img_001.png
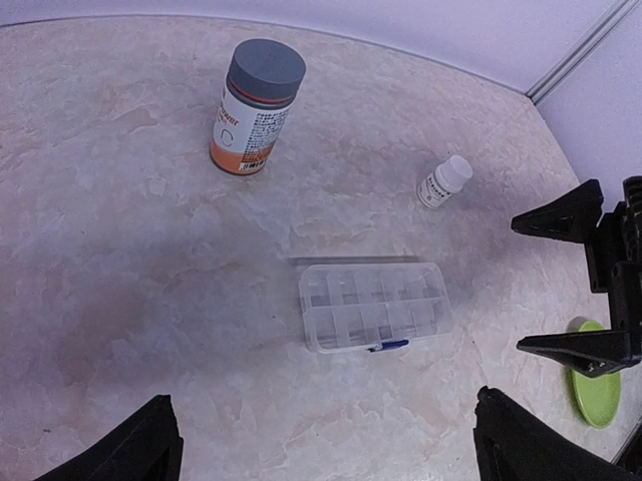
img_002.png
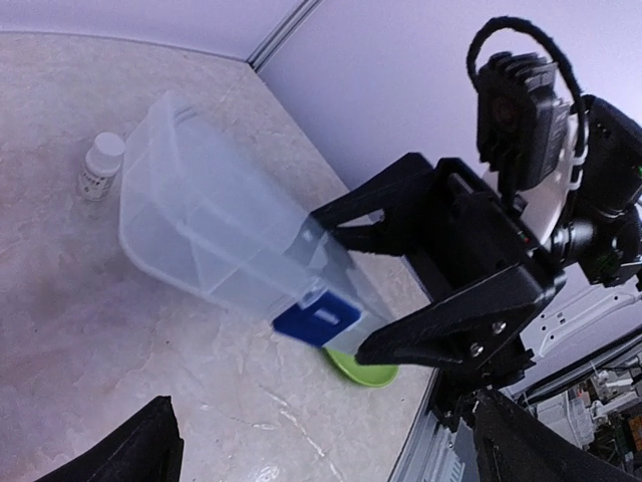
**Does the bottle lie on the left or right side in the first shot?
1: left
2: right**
2

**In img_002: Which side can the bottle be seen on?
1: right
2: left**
2

